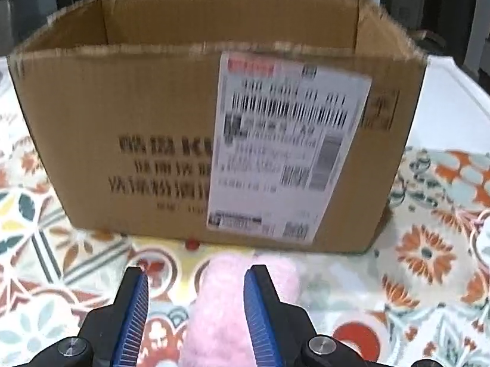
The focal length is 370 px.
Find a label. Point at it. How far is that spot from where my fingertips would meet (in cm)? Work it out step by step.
Where the fingertips would meet: at (197, 281), depth: about 12.9 cm
Label: at (286, 120), depth: about 18.0 cm
Ahead = object depth - fingertip depth = 18.0 - 12.9 = 5.1 cm
Right of the fingertips: about 4.5 cm
Down from the fingertips: about -6.6 cm
Straight-line distance = sqrt(ahead^2 + right^2 + down^2) = sqrt(5.1^2 + 4.5^2 + (-6.6)^2) = 9.5 cm
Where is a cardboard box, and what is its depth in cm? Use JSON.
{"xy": [117, 82], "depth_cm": 18.4}
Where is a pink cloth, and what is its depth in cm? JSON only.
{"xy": [217, 357], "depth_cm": 15.7}
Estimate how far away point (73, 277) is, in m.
0.249
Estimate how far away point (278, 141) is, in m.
0.190
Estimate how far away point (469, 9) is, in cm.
189.7
